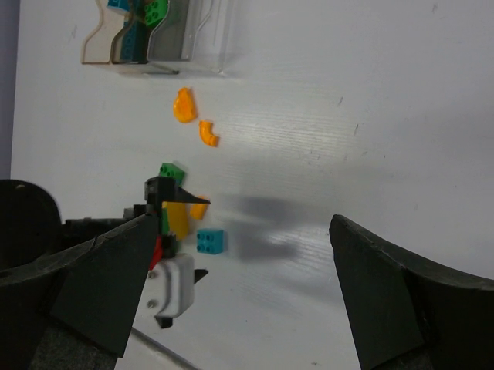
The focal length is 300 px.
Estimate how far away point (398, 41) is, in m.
0.307
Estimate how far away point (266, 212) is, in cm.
38.8
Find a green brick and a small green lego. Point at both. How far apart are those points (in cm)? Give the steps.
Green brick: pixel (168, 169), depth: about 44.9 cm
Small green lego: pixel (155, 11), depth: about 45.2 cm
Offset in the image plane: about 24.0 cm
Depth offset = 45.2 - 44.9 = 0.3 cm
Straight-line distance = sqrt(offset in the image plane^2 + depth offset^2) = sqrt(24.0^2 + 0.3^2) = 24.0 cm
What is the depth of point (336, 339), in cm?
34.3
